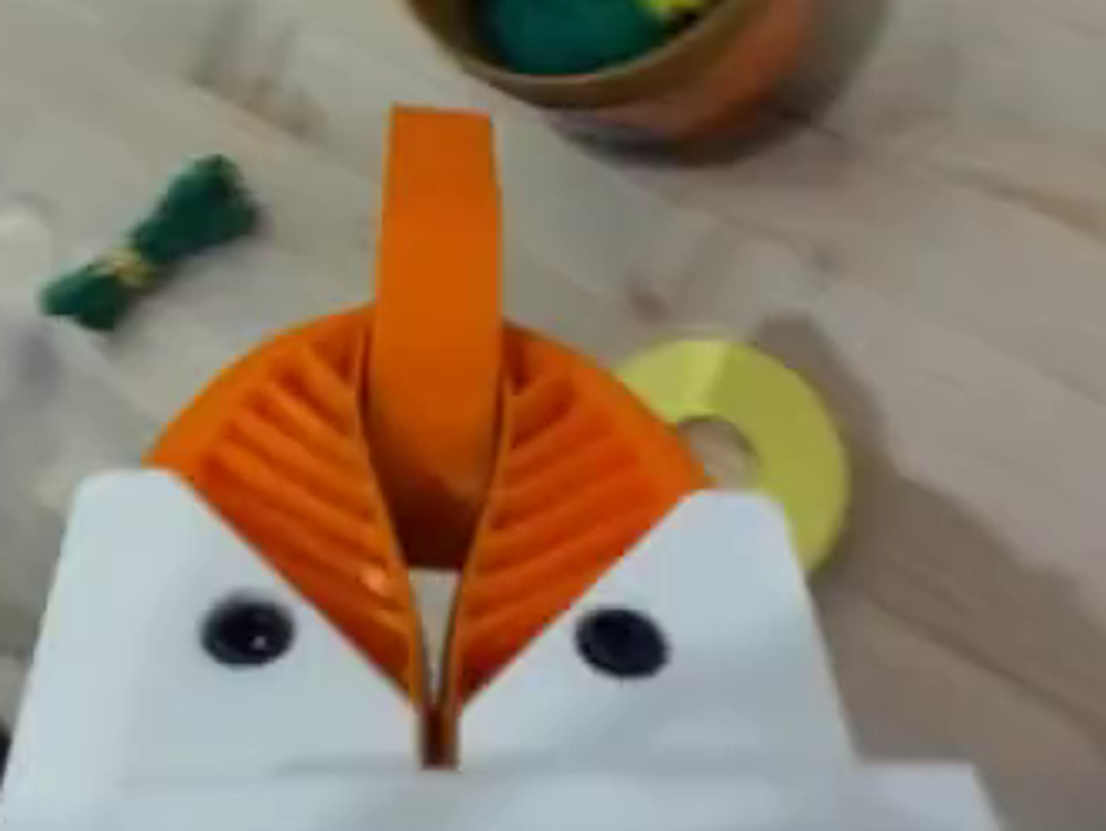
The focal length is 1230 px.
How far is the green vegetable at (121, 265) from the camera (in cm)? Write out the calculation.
Physical size ≈ 10.2 cm
Opposite edges: (49, 314), (243, 183)
Size in pixels = √((243 − 49)² + (314 − 183)²) = 234 px
Depth = focal length × physical size ÷ size in pixels = 1230 × 10.2 ÷ 234 = 53.6 cm
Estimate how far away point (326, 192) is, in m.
0.520
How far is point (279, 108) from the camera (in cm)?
53.9
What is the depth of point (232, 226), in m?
0.524
